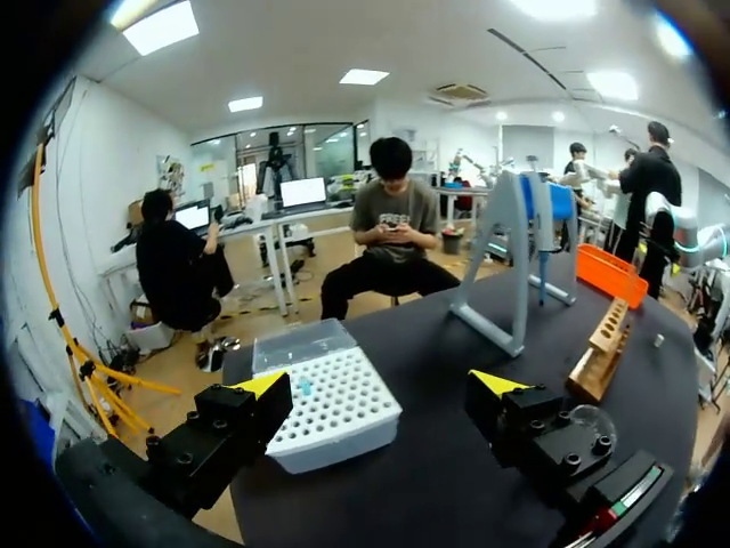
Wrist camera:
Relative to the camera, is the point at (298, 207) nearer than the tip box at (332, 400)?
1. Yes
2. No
2. No
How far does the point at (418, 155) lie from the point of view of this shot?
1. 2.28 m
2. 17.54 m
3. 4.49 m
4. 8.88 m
3. 4.49 m
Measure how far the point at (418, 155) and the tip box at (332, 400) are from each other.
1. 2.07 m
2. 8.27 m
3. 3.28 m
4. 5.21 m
4. 5.21 m
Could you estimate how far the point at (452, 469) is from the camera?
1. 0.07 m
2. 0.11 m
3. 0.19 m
3. 0.19 m
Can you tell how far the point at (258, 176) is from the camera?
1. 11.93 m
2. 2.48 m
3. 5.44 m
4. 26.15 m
2. 2.48 m
